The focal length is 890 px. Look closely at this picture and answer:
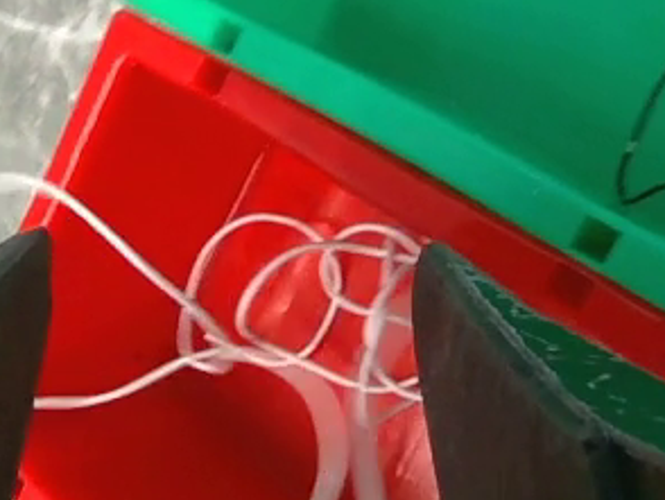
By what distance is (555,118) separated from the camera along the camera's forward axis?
23.6cm

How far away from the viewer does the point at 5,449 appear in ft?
0.411

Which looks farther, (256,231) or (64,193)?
(256,231)

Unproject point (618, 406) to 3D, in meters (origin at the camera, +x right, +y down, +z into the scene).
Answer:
(0.026, 0.014, 0.084)

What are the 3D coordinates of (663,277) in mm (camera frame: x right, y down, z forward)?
(55, 4, 153)

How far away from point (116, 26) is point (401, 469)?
0.463ft

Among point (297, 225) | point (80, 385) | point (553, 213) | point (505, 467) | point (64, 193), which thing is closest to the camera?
point (505, 467)

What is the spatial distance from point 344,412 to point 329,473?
0.056 ft

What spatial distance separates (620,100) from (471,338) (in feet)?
0.464

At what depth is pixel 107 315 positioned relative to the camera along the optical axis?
9.88 inches

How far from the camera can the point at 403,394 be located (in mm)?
250

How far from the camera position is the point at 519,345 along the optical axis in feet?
0.327

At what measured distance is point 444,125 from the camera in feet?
0.556

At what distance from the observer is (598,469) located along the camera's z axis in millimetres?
70

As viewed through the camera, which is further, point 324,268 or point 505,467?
point 324,268

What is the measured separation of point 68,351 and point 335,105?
0.113m

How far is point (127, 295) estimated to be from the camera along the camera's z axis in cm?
25.4
